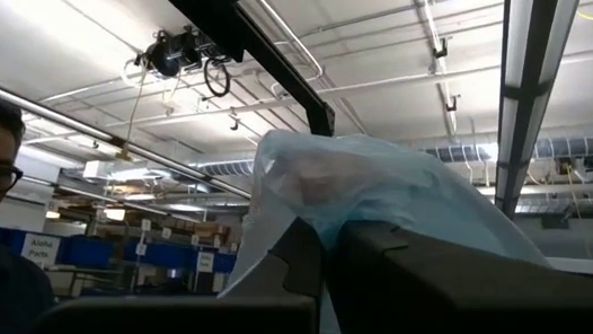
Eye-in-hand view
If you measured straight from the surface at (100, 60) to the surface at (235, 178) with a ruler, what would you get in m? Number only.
2.63
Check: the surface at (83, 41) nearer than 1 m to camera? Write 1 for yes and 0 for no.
0
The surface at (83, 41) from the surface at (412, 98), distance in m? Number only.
3.10
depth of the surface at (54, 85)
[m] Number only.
3.76
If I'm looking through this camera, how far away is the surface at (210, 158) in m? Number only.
5.24
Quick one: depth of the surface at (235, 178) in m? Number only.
5.48
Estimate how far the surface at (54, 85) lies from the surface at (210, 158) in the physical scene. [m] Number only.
2.14
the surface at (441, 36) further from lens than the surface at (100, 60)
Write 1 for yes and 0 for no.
0
